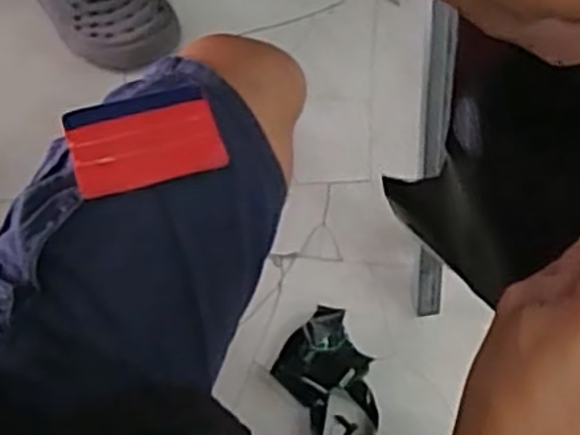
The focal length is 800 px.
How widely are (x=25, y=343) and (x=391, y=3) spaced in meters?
0.645

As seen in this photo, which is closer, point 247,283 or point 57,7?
point 247,283

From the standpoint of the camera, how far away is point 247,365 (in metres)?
0.844

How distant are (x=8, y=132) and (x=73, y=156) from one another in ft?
1.389

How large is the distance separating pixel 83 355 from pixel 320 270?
380 millimetres

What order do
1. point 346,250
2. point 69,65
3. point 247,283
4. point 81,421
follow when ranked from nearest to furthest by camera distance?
point 81,421, point 247,283, point 346,250, point 69,65

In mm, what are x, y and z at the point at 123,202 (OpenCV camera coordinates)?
(-111, -10, 541)

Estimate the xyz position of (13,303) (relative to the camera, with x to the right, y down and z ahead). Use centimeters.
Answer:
(-17.8, 5.5, 52.2)

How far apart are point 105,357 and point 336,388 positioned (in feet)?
1.113

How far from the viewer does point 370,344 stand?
0.835 meters

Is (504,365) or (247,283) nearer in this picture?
(504,365)

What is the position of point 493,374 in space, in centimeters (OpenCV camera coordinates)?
(6.5, 5.0, 25.1)

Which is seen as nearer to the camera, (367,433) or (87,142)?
(87,142)

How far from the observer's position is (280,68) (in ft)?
2.006

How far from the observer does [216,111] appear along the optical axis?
0.578 meters

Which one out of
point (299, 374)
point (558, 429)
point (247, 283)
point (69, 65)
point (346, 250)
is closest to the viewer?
point (558, 429)

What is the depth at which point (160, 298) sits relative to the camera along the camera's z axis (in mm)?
551

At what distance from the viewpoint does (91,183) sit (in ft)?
1.776

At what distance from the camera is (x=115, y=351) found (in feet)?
1.775

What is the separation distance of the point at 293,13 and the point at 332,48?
0.219ft

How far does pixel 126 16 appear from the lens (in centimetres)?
91.9

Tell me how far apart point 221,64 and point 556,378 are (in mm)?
422

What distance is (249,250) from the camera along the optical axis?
585 millimetres
